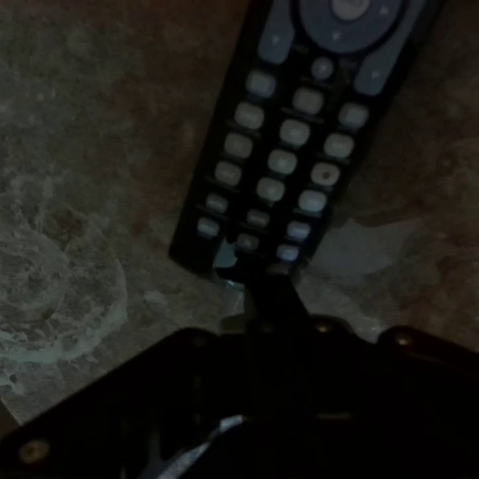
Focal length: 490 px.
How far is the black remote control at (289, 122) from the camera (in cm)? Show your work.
Real size: about 4.5 cm
Endpoints: (222, 88), (360, 158)
Apparent size = sqrt((360 - 222)^2 + (158 - 88)^2) = 155 px
Depth = focal length * real size / apparent size = 490 * 4.5 / 155 = 14.2 cm
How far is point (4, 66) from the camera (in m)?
0.188
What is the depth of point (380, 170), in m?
0.166
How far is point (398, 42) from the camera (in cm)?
12.5
